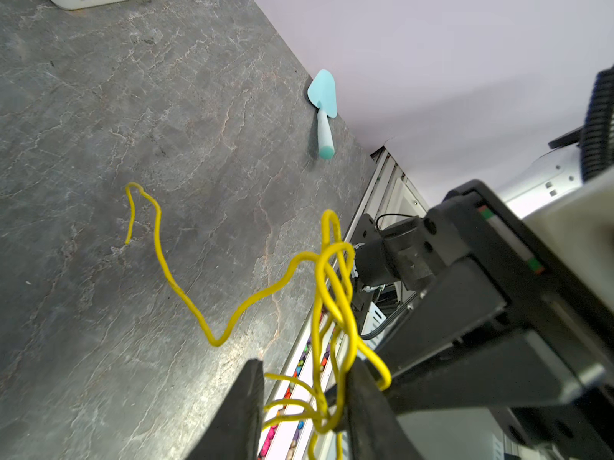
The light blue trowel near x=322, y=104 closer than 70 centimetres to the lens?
Yep.

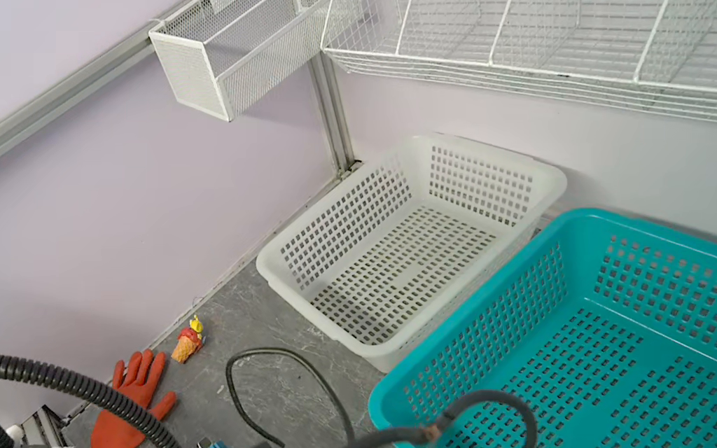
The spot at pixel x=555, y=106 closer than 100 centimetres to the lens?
Yep.

